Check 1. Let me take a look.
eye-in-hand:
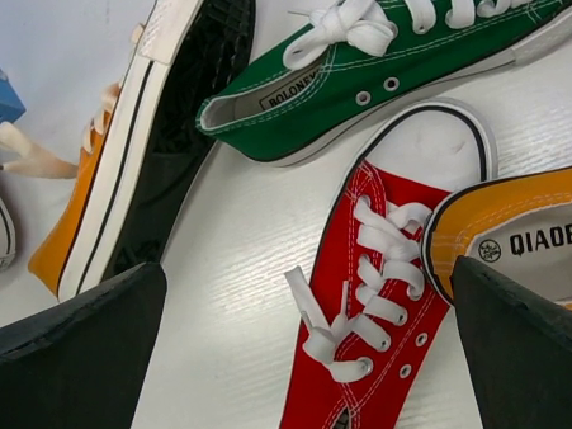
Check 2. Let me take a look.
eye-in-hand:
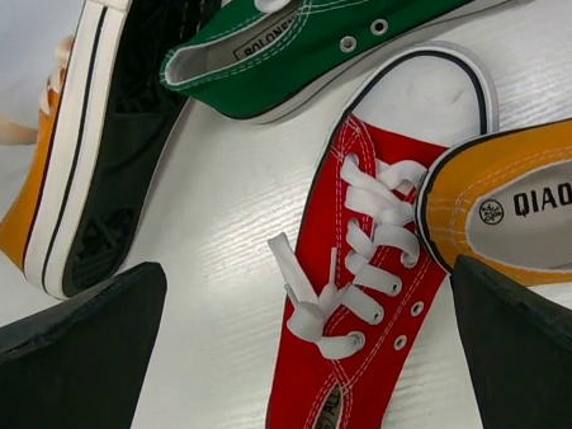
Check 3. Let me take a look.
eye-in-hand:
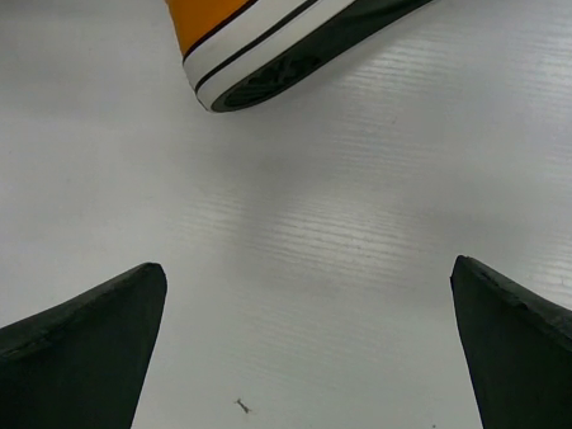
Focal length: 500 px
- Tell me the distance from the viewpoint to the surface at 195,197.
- 33.5 cm from the camera.
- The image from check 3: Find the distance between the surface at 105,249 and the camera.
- Looks like 37.6 cm.
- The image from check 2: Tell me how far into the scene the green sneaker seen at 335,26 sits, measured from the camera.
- It's 23.5 cm away.
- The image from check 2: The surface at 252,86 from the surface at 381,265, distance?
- About 11.0 cm, straight-line.
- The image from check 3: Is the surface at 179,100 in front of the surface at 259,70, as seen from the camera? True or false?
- false
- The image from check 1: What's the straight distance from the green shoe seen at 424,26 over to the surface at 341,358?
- It's about 16.9 cm.
